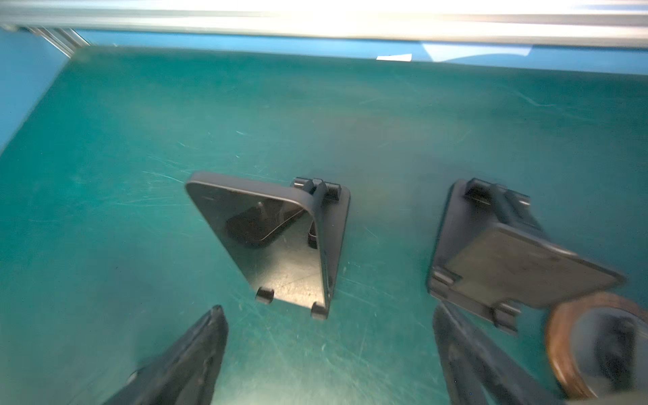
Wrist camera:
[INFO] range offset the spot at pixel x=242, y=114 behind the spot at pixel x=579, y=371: 14.0 centimeters
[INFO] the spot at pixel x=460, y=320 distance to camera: 8.7 centimeters
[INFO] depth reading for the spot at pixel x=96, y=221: 29.0 centimeters
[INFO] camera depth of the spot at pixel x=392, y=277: 22.5 centimeters
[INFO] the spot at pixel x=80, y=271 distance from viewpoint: 26.8 centimeters
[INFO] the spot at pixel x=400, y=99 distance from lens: 29.8 centimeters
